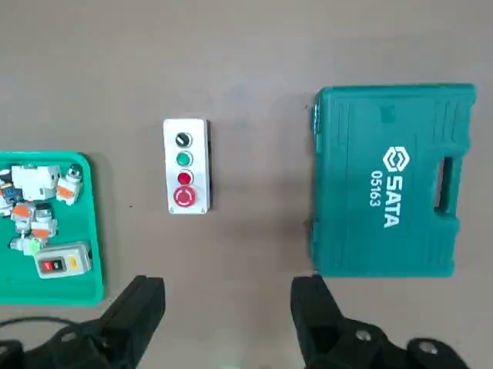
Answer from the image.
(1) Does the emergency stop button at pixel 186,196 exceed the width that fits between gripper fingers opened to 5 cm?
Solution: no
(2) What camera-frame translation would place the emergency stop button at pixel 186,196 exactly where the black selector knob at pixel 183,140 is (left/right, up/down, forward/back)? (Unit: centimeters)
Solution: left 0.1 cm, up 9.6 cm, back 1.3 cm
